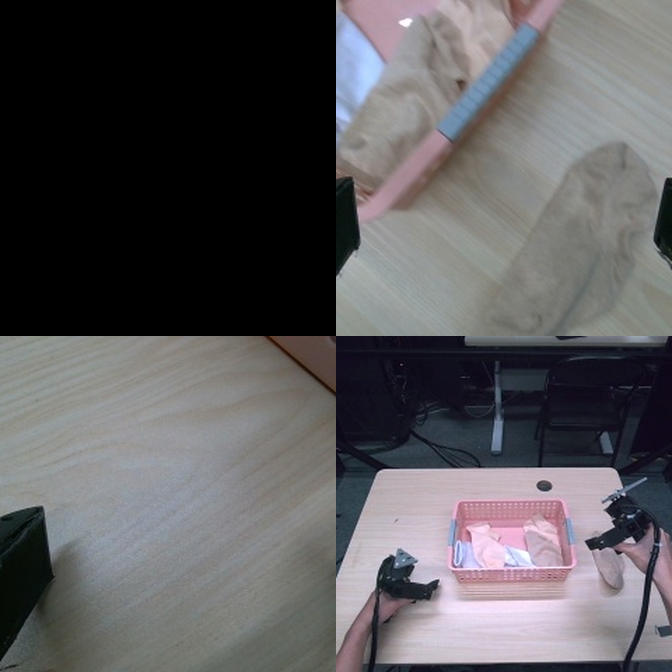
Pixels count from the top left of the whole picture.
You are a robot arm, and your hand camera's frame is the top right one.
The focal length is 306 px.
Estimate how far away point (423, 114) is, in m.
0.223
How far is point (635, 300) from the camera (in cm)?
21.5
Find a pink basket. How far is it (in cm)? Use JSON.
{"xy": [413, 174], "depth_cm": 15.8}
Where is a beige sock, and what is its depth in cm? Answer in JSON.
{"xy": [577, 243], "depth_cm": 22.5}
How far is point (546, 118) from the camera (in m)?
0.246
